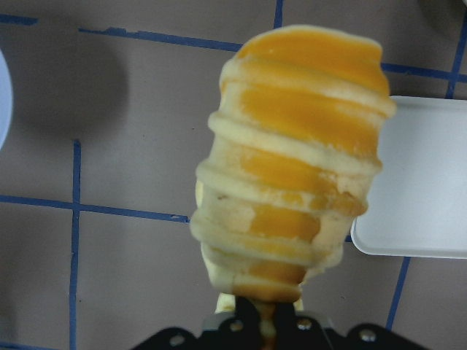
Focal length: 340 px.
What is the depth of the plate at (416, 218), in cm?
48.4
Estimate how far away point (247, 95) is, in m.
0.109
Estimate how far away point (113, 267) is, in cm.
50.1
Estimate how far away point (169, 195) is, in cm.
47.7
